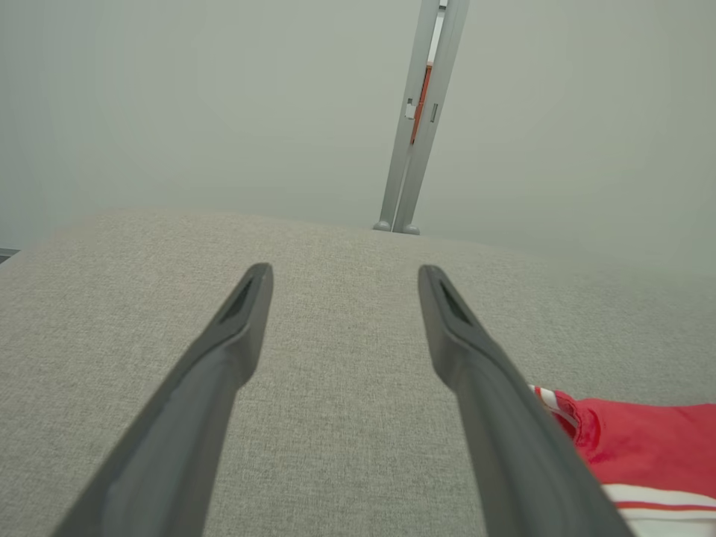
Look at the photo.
- Need depth of the surface at column 290, row 403 from the camera.
a: 31 inches b: 17 inches c: 10 inches
- c
- Need depth of the surface at column 664, row 345 from the camera.
a: 14 inches b: 9 inches
- a
- Need depth of the surface at column 379, row 118 from the camera.
a: 19 inches b: 12 inches c: 29 inches
- c
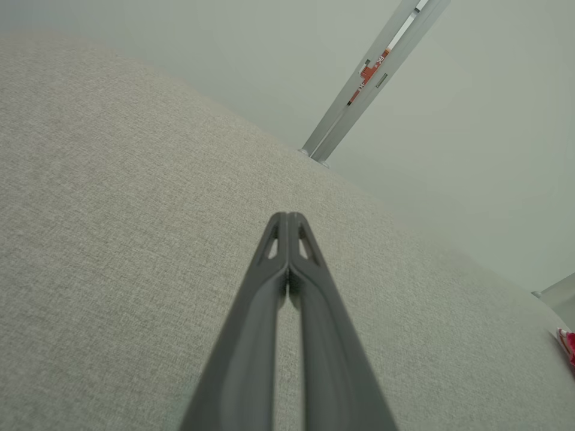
- Need depth of the surface at column 502, row 401 from the camera.
a: 22 inches b: 11 inches
- b
- Need depth of the surface at column 532, row 250 from the camera.
a: 37 inches b: 23 inches
- a
- Need depth of the surface at column 492, row 22 from the camera.
a: 43 inches b: 13 inches c: 23 inches
- c
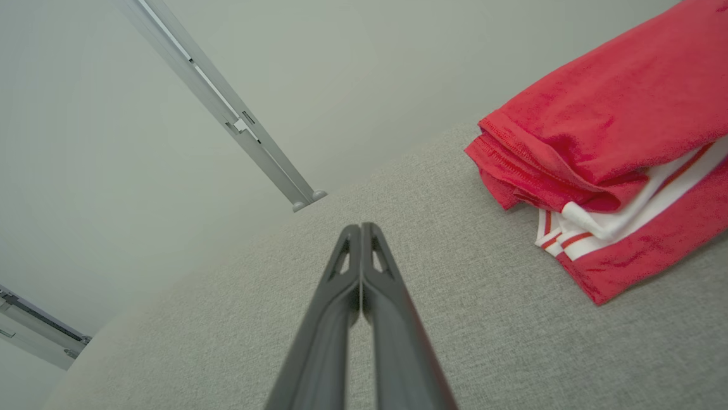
- Need depth of the surface at column 226, row 94 from the camera.
a: 14 inches b: 7 inches c: 3 inches d: 28 inches
- d
- Need depth of the surface at column 164, row 241 from the camera.
a: 35 inches b: 20 inches c: 11 inches
- a
- Need depth of the surface at column 506, row 113 from the camera.
a: 6 inches b: 11 inches
- b
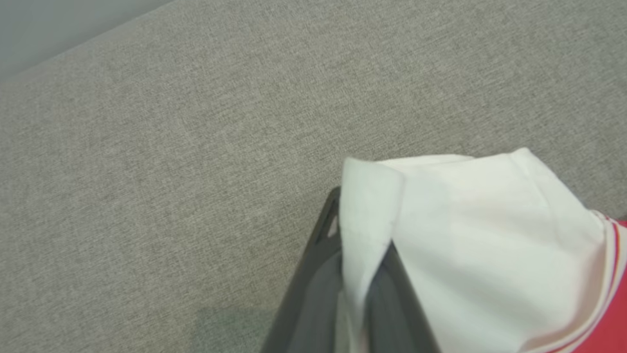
- Need depth of the surface at column 372, row 69 from the camera.
a: 4 inches b: 7 inches
- b
- Need depth of the surface at column 468, row 242 from the camera.
a: 2 inches b: 5 inches
- b
- Need depth of the surface at column 68, row 87 from the camera.
a: 8 inches b: 5 inches
- a
